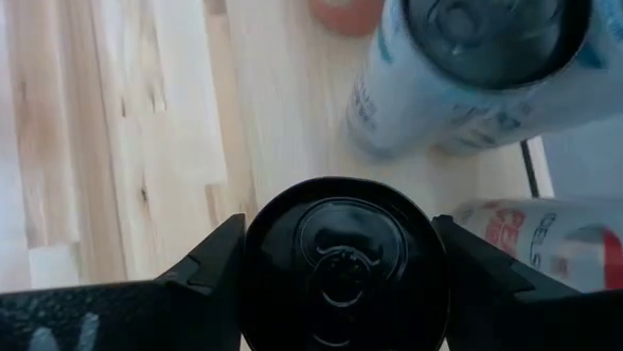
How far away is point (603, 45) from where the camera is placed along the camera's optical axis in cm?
10.3

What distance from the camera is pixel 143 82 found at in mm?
295

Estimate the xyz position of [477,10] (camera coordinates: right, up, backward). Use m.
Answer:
(0.047, 0.047, -0.098)

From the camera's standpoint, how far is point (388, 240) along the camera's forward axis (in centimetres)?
8.6

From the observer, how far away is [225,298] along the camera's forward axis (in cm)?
6.4

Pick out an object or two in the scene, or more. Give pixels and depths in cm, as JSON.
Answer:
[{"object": "black-topped can", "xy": [337, 269], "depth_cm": 8.4}]

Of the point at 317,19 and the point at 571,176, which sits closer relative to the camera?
the point at 317,19

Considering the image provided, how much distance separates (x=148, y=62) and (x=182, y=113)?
0.057 metres

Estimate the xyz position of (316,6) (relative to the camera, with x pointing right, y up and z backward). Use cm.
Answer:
(0.3, 11.9, -24.2)

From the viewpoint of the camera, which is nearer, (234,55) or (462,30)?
(462,30)

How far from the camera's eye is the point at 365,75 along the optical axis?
14.7 cm

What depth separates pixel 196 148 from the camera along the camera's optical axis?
11.37 inches

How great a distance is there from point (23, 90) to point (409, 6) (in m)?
0.338

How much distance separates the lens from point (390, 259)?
0.085m

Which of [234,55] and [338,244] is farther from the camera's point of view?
[234,55]

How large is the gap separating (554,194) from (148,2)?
38.8 cm

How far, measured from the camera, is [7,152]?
0.286m
